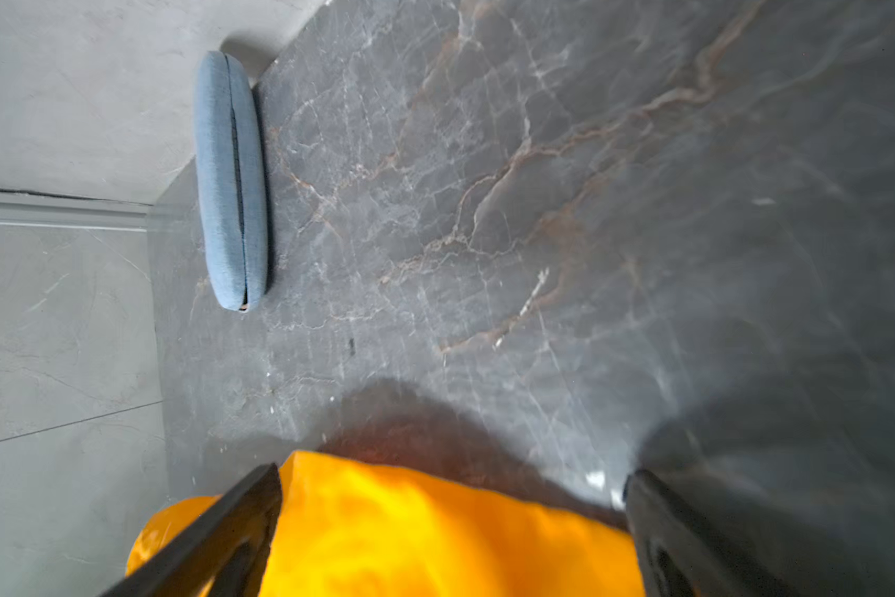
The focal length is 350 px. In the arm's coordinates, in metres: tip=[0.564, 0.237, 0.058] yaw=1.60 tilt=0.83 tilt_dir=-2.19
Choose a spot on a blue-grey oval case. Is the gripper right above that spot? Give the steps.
Blue-grey oval case: at (228, 143)
Spot straight below the gripper: (521, 435)
Error right in the image: about -0.190 m
Error up in the image: about 0.132 m
Image right, in the arm's axes = (cos(yaw), sin(yaw)) = (cos(1.60), sin(1.60)) = (-0.029, 1.000)
Image up, in the arm's axes = (-sin(yaw), cos(yaw)) = (-1.000, -0.029)
Move = error right * image right + error up * image up = -0.190 * (-0.029, 1.000) + 0.132 * (-1.000, -0.029) = (-0.126, -0.194) m
Target = tip + move = (0.564, 0.237) + (-0.126, -0.194) = (0.438, 0.043) m
Distance to move = sqrt((-0.126)^2 + (-0.194)^2) = 0.231 m
Lined up (within 0.02 m)? 0.231 >= 0.02, so no
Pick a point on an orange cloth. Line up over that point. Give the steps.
Orange cloth: at (378, 530)
Spot straight below the gripper: (521, 435)
Error right in the image: about -0.059 m
Error up in the image: about -0.048 m
Image right, in the arm's axes = (cos(yaw), sin(yaw)) = (cos(1.60), sin(1.60)) = (-0.029, 1.000)
Image up, in the arm's axes = (-sin(yaw), cos(yaw)) = (-1.000, -0.029)
Move = error right * image right + error up * image up = -0.059 * (-0.029, 1.000) + (-0.048) * (-1.000, -0.029) = (0.050, -0.058) m
Target = tip + move = (0.564, 0.237) + (0.050, -0.058) = (0.614, 0.179) m
Distance to move = sqrt(0.050^2 + (-0.058)^2) = 0.077 m
Lined up to begin with (within 0.02 m)? 0.077 >= 0.02, so no
